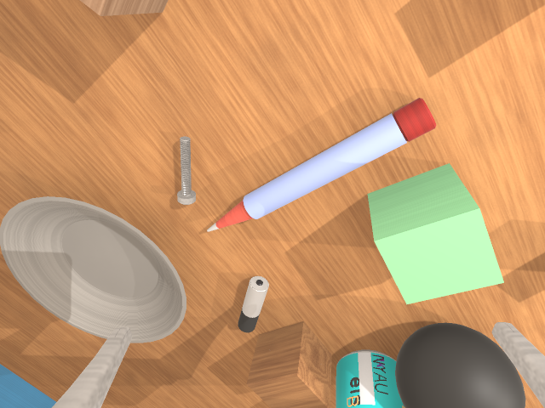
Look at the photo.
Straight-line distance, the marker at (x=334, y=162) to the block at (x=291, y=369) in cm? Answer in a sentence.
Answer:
A string stretched from the marker at (x=334, y=162) to the block at (x=291, y=369) would measure 15 cm.
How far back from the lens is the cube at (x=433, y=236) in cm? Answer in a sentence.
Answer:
The cube at (x=433, y=236) sits 15 cm from the camera.
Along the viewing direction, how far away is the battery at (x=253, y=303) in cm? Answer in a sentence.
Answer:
Looking through the camera, the battery at (x=253, y=303) is about 24 cm away.
